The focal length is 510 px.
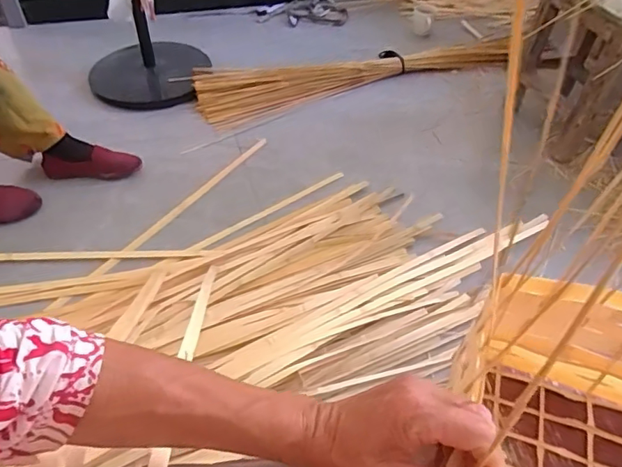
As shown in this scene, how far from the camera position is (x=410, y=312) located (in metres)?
0.998

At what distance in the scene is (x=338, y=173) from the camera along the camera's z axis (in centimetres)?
131.7

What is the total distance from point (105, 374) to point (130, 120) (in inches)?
48.95

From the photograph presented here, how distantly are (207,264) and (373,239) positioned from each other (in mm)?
366

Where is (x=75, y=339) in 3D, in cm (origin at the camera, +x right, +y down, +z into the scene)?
(-15.9, 7.1, 33.8)

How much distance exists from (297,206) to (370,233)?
0.189 meters

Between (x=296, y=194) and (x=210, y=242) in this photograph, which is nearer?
(x=210, y=242)

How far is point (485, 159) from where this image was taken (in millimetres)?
1405

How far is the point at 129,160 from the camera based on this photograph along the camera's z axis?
4.040 feet

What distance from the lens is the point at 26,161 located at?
49.08 inches

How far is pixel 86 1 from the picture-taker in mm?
1827

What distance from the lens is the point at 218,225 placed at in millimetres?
1140

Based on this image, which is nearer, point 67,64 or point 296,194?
point 296,194

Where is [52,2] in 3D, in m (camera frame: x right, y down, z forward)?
(-0.941, -0.841, 1.816)

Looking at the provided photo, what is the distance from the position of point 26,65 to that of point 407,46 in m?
1.460

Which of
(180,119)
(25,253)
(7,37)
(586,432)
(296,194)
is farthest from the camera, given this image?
(7,37)

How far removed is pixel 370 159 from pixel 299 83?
37.5cm

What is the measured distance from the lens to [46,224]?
1135 millimetres

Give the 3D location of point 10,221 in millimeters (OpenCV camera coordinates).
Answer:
(-682, -26, 1130)

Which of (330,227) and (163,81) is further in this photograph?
(163,81)

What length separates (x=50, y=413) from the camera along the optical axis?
1.053 ft

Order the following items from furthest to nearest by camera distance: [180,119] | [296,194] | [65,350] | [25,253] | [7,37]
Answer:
[7,37] → [180,119] → [296,194] → [25,253] → [65,350]

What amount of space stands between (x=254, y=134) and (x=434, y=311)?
0.710 m
